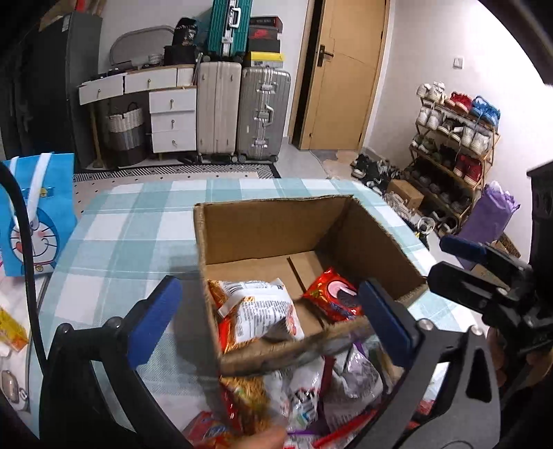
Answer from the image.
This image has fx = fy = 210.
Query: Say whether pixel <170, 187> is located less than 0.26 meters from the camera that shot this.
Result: no
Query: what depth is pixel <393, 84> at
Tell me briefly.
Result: Looking through the camera, pixel <393, 84> is about 2.0 meters away.
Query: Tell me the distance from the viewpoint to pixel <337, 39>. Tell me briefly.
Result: The camera sees pixel <337, 39> at a depth of 1.7 meters.
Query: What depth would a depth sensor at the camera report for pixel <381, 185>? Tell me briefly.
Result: Seen from the camera, pixel <381, 185> lies at a depth of 1.8 meters.
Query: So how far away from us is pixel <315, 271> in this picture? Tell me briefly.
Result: Pixel <315, 271> sits 0.3 meters from the camera.
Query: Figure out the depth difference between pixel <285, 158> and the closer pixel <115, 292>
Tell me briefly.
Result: Subtracting the depth of pixel <115, 292> from that of pixel <285, 158> gives 2.1 meters.
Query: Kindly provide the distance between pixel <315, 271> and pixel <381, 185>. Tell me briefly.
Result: The vector from pixel <315, 271> to pixel <381, 185> has a length of 1.8 meters.
